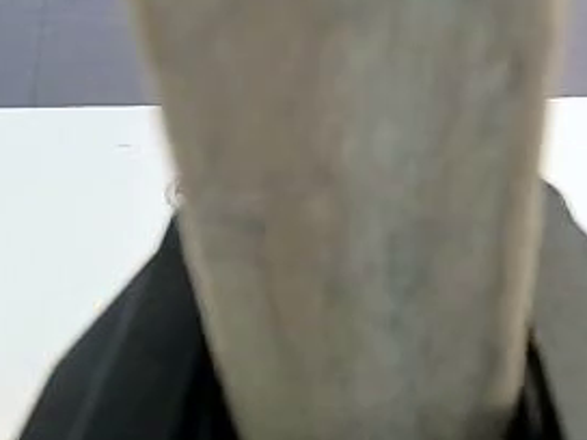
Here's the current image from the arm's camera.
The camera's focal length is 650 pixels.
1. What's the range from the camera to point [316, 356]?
2.2 inches
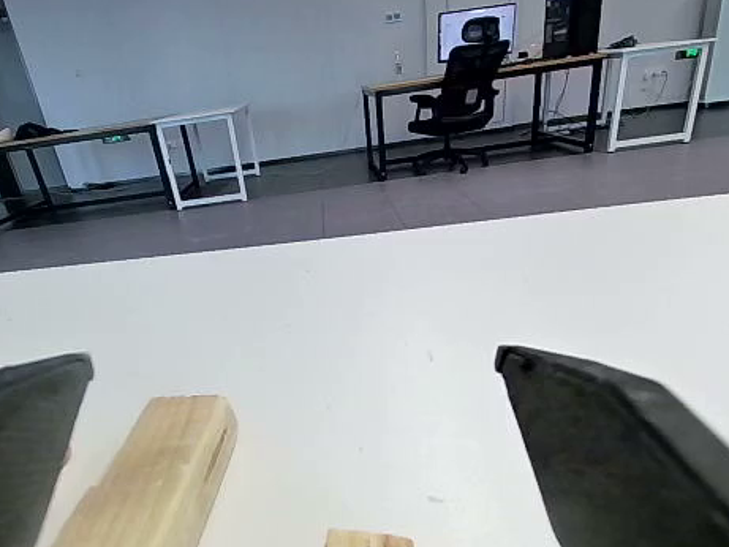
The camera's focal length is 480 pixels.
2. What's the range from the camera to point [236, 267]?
16.1 inches
